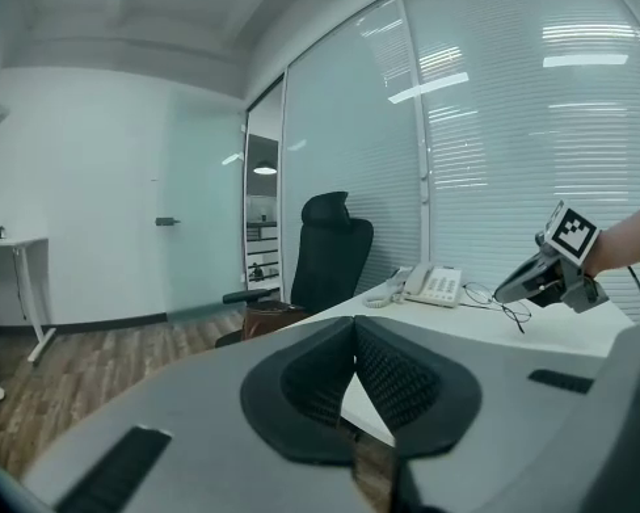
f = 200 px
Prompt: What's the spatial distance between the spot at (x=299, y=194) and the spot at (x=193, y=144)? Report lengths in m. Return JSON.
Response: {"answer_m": 1.533}

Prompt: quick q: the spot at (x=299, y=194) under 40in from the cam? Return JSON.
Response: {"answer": false}

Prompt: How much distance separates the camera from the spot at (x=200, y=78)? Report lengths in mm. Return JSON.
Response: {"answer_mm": 1646}

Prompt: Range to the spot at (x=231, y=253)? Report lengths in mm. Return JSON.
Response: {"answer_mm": 2271}

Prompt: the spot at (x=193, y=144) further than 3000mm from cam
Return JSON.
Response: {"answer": false}

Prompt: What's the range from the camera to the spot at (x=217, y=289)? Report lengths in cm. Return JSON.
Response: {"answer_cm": 221.1}

